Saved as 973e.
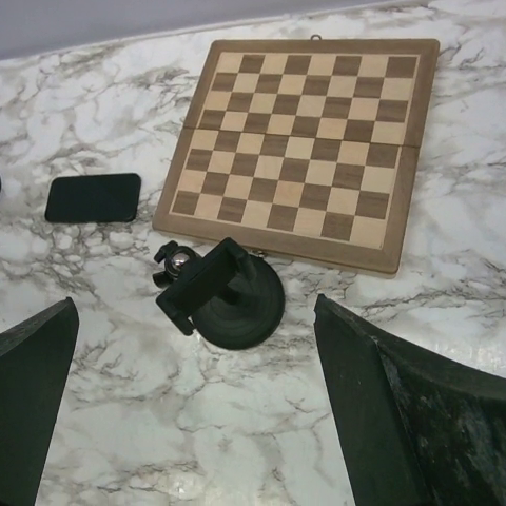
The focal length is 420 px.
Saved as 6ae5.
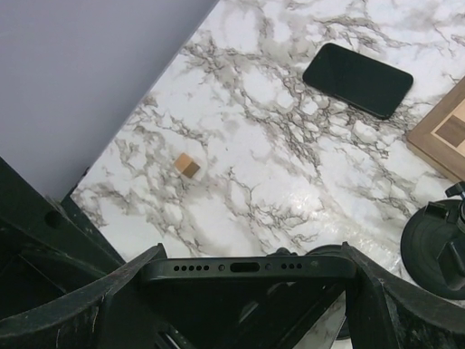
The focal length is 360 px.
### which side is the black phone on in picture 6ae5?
right

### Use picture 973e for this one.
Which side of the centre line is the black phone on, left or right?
left

